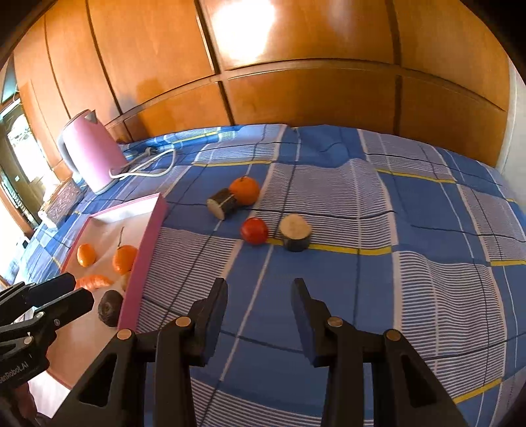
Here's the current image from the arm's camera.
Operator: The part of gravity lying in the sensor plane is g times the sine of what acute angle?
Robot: 48°
